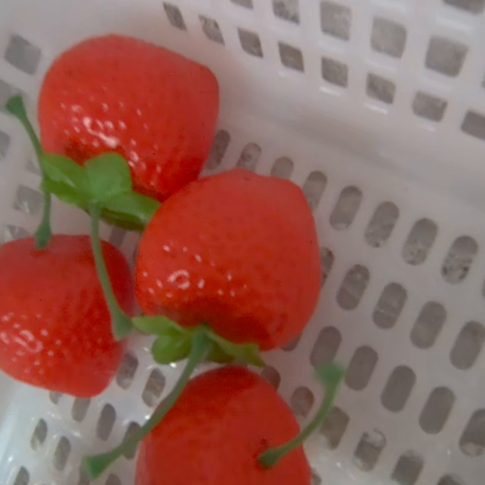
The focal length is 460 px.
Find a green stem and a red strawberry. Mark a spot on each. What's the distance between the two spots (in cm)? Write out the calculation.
Green stem: pixel (200, 344), depth: about 9.3 cm
Red strawberry: pixel (132, 100), depth: about 9.8 cm
Offset across the image: about 5.0 cm
Depth offset = 9.8 - 9.3 = 0.5 cm
Distance = sqrt(offset across the image^2 + depth offset^2) = sqrt(5.0^2 + 0.5^2) = 5.0 cm
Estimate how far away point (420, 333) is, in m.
0.116
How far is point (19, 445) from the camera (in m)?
0.153
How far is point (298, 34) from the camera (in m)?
0.095
